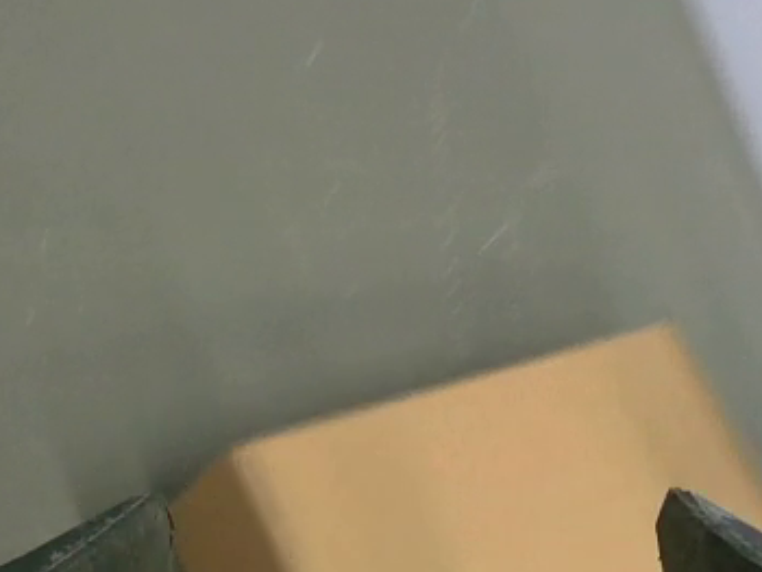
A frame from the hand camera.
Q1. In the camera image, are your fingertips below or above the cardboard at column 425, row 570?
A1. above

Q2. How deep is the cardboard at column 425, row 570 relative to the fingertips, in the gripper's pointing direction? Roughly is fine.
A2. 2 in

